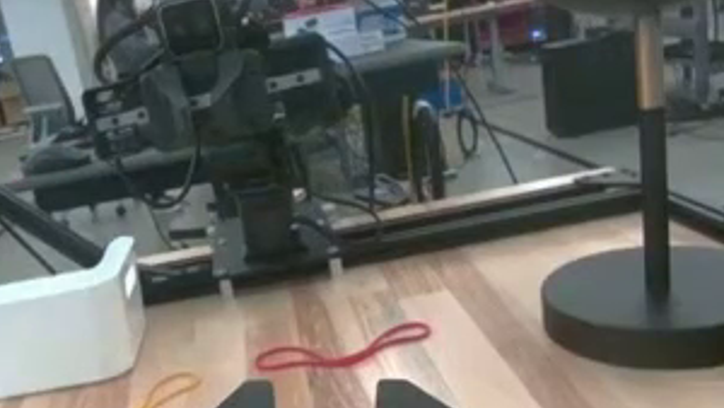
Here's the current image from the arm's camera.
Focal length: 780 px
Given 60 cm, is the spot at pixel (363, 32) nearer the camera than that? No.
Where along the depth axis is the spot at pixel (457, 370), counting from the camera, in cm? Maybe 53 cm.
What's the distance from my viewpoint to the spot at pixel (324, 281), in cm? 74 cm, roughly.
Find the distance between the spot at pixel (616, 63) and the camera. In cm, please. Approximately 494 cm.
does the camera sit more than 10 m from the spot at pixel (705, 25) No.
